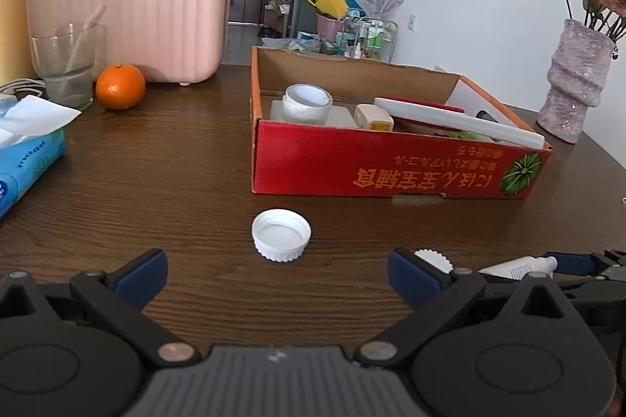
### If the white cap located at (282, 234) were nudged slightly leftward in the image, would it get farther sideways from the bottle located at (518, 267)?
Yes

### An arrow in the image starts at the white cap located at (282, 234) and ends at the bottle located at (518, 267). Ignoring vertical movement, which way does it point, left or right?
Right

